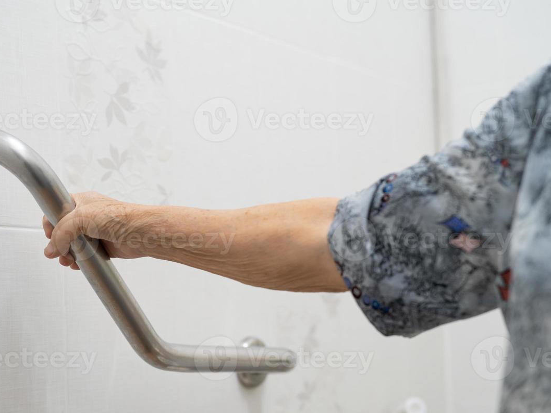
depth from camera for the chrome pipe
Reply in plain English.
Looks like 1.160 m.
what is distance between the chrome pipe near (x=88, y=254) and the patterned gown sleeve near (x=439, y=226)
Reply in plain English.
Somewhere around 0.389 m.
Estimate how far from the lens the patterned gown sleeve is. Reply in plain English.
1.024 m or so.
